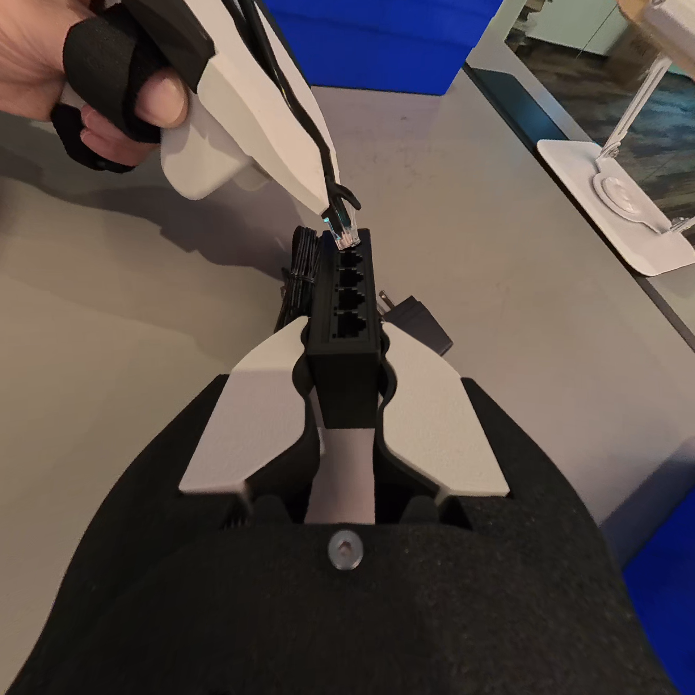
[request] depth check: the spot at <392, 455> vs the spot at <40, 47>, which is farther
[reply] the spot at <40, 47>
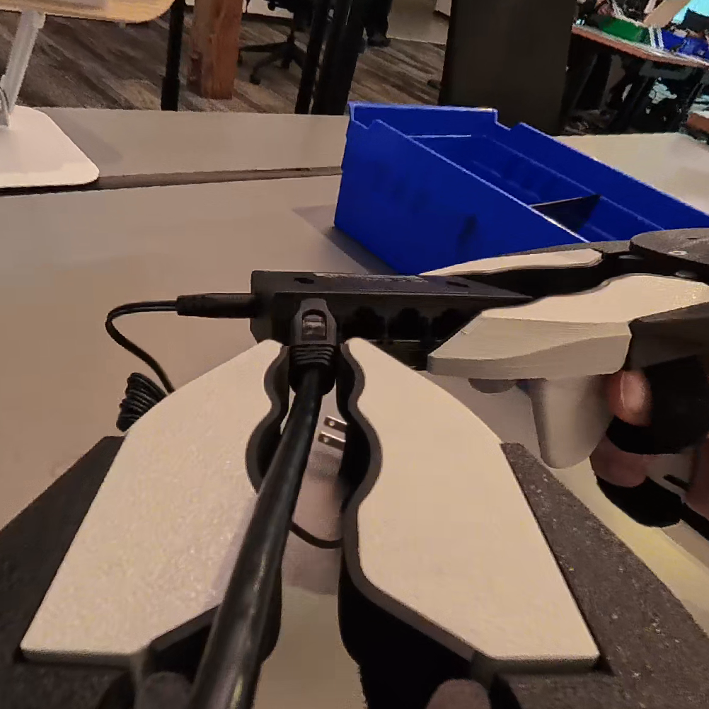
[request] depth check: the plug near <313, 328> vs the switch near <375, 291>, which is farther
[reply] the switch
